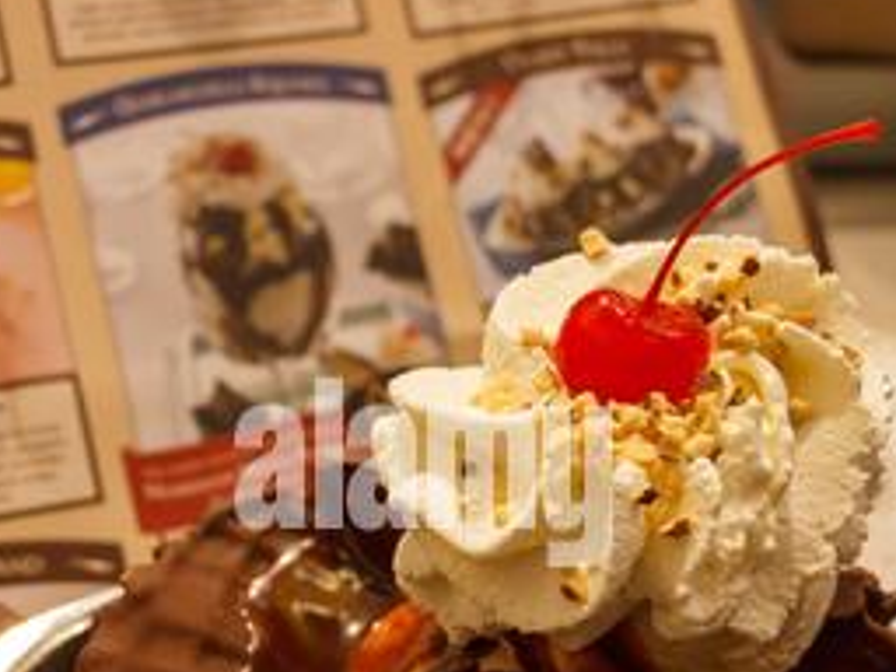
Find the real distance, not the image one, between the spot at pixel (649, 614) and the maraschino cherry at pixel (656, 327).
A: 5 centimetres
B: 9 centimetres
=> A
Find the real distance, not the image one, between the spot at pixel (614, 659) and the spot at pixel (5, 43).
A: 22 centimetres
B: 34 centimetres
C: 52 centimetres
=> A
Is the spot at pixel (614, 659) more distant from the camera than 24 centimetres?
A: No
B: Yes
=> B
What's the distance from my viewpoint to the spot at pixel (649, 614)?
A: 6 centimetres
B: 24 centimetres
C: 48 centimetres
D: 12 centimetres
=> C
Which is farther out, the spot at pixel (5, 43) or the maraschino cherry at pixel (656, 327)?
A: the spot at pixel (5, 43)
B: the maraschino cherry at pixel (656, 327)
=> A
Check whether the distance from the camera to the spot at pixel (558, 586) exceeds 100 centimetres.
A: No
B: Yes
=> A
